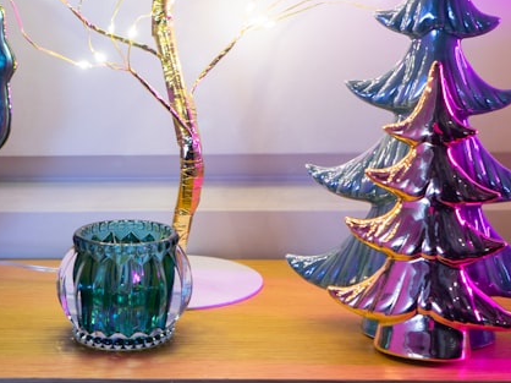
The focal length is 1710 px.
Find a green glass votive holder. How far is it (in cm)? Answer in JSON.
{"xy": [124, 284], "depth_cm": 108.6}
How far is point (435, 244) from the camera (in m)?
1.08
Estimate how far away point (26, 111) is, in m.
1.30
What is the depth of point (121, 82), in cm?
128.9
